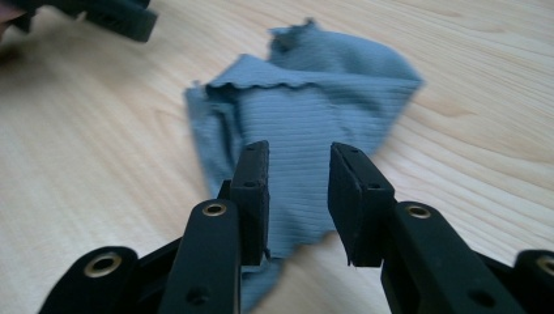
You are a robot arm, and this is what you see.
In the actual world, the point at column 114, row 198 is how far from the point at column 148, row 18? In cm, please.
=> ~12.0 centimeters.
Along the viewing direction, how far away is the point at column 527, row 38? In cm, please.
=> ~21.1 centimeters.
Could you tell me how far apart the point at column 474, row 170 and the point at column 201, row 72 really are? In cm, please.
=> ~18.4 centimeters.
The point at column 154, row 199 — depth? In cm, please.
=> ~15.3 centimeters.
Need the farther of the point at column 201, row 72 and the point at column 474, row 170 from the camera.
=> The point at column 201, row 72.
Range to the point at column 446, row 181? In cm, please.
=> ~15.1 centimeters.
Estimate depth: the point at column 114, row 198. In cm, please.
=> ~15.5 centimeters.
